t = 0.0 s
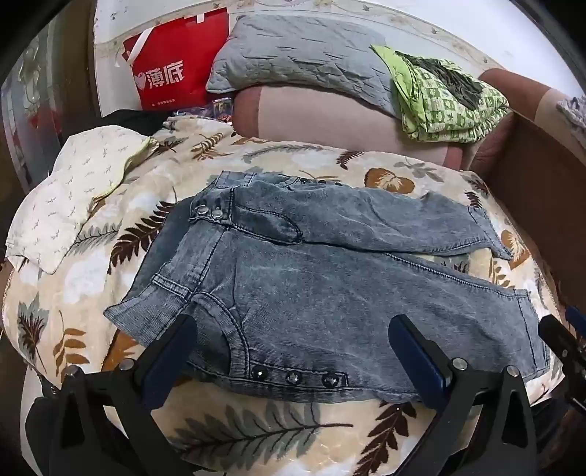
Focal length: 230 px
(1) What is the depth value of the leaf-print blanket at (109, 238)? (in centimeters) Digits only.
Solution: 26.6
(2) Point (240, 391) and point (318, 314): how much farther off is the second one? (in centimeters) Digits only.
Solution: 5.7
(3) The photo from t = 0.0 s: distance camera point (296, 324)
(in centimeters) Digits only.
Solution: 20.8
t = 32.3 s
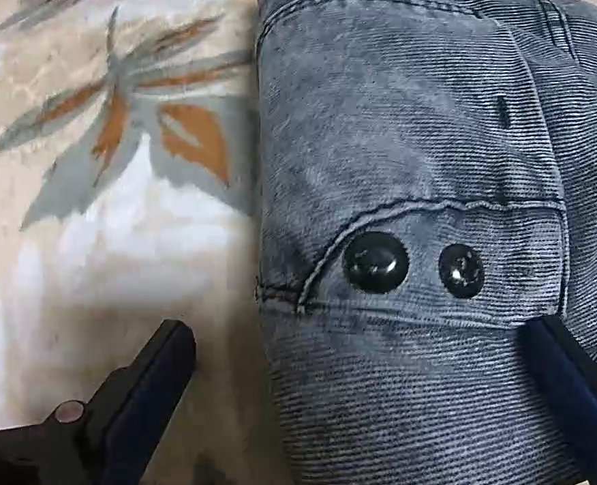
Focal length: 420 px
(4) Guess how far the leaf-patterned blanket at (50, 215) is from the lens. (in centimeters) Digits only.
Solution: 15.2
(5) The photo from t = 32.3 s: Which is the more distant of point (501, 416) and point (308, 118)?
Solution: point (308, 118)
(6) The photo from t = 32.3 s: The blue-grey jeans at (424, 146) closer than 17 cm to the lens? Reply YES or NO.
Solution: YES
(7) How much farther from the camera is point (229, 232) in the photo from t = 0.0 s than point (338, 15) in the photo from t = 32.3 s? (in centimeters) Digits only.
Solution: 13.9
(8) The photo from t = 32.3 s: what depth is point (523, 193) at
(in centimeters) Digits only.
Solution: 10.4
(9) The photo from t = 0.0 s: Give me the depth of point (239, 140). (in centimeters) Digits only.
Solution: 56.8
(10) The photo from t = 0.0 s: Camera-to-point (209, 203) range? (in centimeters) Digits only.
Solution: 28.7
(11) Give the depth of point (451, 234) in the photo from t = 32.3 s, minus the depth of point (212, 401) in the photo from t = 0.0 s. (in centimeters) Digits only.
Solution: -5.9
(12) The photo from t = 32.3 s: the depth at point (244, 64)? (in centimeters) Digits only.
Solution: 19.8
